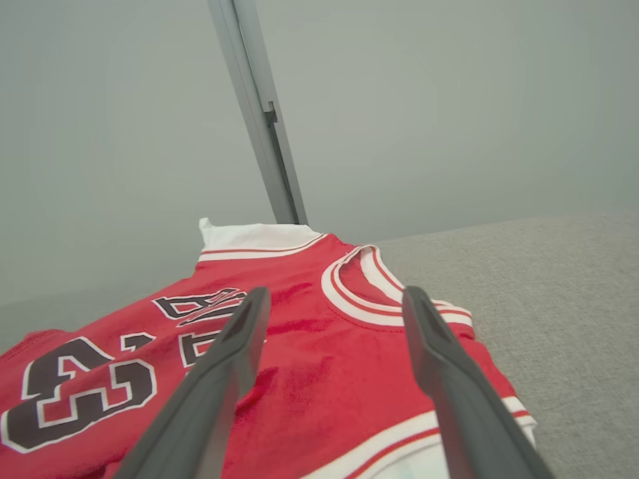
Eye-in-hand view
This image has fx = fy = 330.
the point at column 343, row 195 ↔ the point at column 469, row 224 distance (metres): 0.260
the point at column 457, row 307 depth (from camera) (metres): 0.227
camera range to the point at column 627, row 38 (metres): 0.479
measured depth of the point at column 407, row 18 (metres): 0.511
